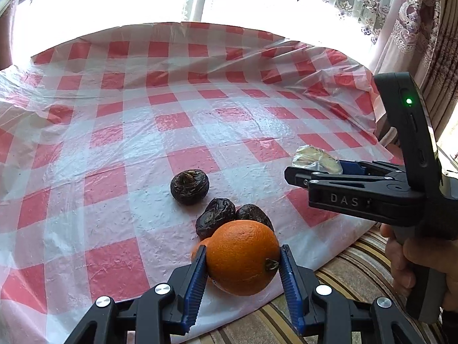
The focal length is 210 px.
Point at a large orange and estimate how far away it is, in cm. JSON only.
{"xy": [243, 258], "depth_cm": 10.2}
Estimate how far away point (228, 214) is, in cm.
17.0
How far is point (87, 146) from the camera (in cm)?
23.1
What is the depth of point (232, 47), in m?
0.50
